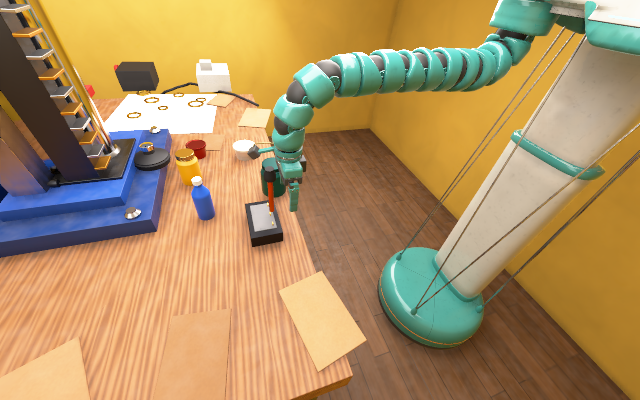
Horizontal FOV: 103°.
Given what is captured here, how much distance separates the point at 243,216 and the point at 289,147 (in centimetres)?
41.6

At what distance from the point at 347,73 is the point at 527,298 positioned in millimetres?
1852

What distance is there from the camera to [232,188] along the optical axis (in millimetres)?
1011

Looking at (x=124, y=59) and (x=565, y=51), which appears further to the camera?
(x=124, y=59)

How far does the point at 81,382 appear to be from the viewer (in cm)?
52.2

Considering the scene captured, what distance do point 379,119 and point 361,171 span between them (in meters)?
0.84

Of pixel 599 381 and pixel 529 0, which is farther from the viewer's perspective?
pixel 599 381

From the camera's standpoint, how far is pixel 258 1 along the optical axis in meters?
2.02

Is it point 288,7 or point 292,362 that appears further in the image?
point 288,7

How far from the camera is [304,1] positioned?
2113 mm

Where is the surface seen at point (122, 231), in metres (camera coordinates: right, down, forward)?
(-0.602, 0.096, 0.782)

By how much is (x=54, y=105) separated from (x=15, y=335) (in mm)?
561

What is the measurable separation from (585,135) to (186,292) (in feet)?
4.02

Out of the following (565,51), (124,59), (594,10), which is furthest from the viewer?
(124,59)

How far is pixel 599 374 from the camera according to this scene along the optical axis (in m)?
1.31

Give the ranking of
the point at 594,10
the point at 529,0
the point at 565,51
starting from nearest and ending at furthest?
the point at 594,10 → the point at 529,0 → the point at 565,51

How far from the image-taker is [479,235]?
1.15 metres

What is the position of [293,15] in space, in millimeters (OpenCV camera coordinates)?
(-222, -1549, 2153)

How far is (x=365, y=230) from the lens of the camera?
1.90 m

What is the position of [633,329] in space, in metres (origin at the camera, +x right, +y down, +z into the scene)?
(1.456, 0.601, 1.191)

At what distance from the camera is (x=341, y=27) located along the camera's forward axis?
7.638ft

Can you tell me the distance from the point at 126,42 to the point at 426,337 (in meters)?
2.80

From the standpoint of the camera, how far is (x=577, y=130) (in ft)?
2.54
